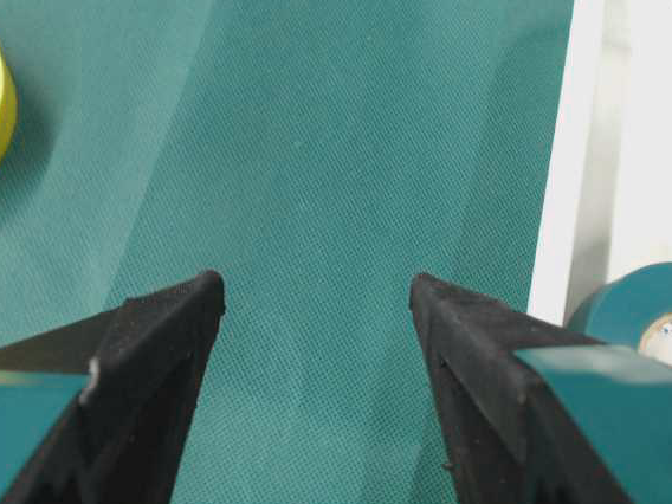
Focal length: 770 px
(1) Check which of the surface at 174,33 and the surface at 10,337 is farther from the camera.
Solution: The surface at 174,33.
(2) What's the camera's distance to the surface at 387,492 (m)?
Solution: Roughly 0.240 m.
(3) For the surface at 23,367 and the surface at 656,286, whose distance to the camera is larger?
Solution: The surface at 656,286.
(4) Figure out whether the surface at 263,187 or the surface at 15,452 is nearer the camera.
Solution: The surface at 15,452.
